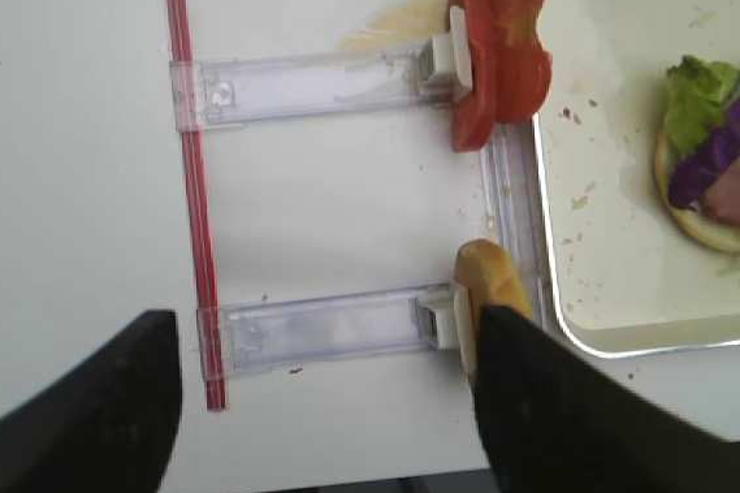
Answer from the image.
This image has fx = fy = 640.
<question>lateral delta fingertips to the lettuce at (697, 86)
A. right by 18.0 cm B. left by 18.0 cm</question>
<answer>A</answer>
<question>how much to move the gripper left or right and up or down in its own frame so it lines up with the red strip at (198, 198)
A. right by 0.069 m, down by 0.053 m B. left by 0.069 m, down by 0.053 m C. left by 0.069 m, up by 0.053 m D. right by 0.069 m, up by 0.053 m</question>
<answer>B</answer>
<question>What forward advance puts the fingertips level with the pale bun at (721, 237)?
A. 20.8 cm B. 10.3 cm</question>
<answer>A</answer>
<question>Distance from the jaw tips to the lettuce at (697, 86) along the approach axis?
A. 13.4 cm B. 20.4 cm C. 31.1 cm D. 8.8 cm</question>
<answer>B</answer>
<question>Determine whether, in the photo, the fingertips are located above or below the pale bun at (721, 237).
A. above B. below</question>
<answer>B</answer>
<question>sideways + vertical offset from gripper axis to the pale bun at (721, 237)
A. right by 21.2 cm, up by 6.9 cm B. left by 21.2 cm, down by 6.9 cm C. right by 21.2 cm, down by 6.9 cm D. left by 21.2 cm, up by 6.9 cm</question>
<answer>C</answer>
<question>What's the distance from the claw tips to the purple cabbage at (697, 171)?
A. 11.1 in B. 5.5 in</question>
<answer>A</answer>
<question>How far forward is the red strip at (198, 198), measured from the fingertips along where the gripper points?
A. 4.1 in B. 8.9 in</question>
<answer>B</answer>
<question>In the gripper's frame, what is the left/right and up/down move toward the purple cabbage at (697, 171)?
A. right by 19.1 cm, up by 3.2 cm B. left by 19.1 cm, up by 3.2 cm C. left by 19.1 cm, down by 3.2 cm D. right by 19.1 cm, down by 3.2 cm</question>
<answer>D</answer>
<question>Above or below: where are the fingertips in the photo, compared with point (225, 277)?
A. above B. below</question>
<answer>B</answer>
